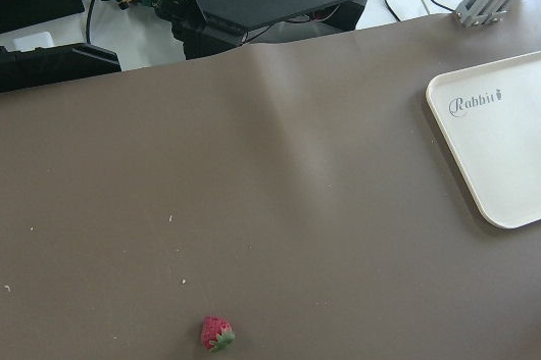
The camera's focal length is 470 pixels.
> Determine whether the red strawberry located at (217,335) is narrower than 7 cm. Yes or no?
yes
